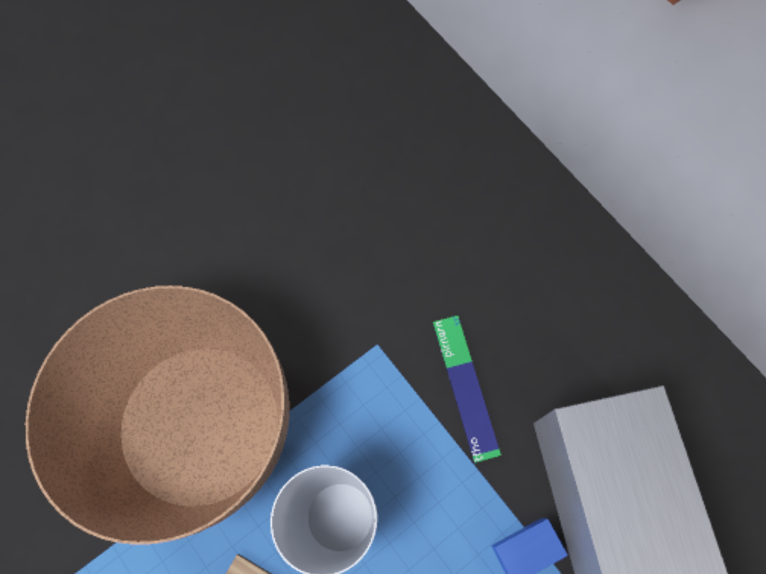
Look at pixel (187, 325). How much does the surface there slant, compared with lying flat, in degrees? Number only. 73
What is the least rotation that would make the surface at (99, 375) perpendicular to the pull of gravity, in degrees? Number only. 74
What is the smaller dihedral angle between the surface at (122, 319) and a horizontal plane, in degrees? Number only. 82
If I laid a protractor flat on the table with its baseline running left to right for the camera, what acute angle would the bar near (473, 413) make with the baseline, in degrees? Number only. 75
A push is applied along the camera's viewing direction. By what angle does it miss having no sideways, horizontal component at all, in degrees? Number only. 20
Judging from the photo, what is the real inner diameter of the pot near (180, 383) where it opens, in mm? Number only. 232
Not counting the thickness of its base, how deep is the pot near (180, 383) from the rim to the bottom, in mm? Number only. 127
